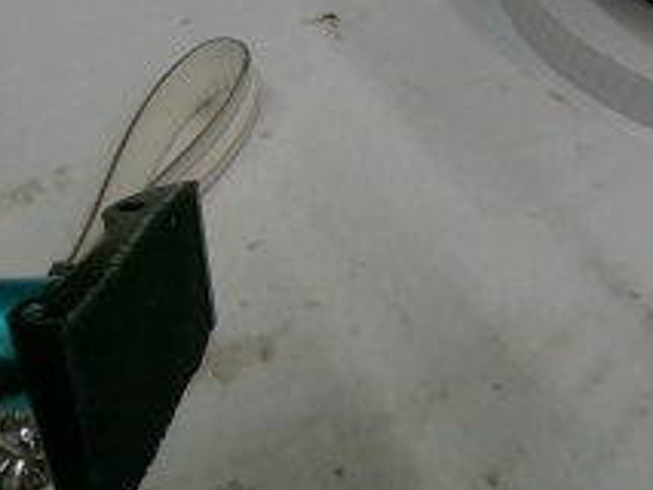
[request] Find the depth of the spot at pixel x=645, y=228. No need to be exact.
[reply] 6 inches
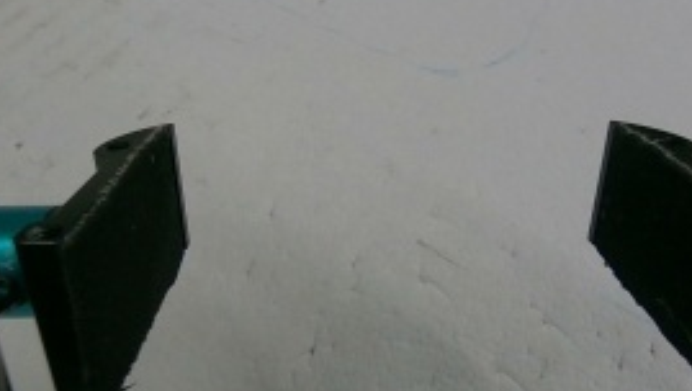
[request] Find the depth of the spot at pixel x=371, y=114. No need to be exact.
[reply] 7 inches
